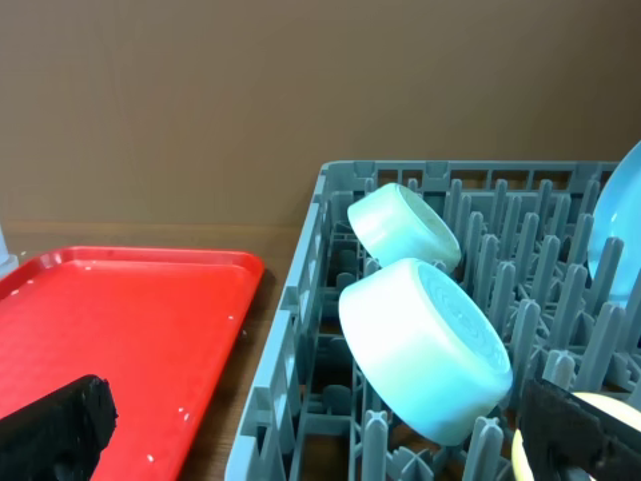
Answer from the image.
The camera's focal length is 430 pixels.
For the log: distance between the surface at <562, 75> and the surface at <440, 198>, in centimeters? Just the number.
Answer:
20.3
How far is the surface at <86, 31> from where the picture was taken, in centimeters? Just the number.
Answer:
55.1
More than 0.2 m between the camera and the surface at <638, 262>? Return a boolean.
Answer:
true
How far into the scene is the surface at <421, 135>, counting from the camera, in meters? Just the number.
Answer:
0.565
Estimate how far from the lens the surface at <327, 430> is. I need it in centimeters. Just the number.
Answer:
30.2
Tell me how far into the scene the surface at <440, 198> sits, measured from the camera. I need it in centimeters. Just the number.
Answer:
58.3
